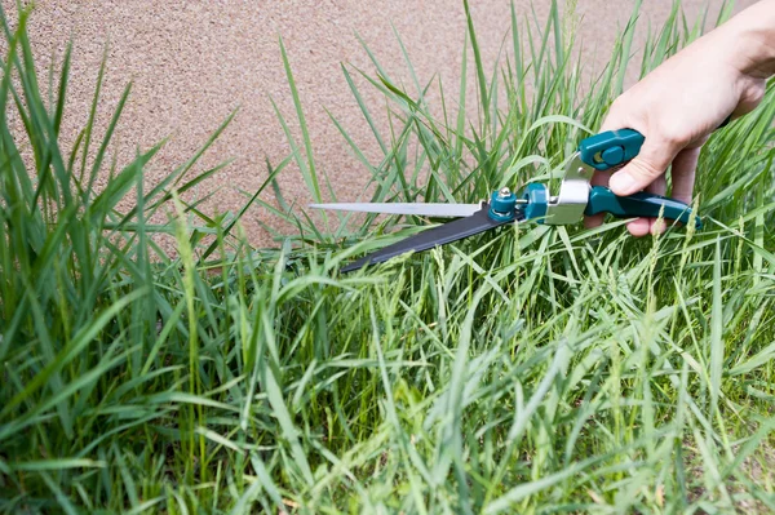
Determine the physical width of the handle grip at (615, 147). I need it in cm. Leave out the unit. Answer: 2.9
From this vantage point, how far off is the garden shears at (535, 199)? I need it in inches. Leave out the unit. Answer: 37.7
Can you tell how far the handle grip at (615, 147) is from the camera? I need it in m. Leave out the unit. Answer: 0.963
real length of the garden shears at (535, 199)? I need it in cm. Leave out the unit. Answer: 31.6
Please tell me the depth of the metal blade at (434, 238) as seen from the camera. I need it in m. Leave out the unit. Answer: 0.945
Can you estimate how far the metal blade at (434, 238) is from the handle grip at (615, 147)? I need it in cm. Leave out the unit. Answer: 17.1
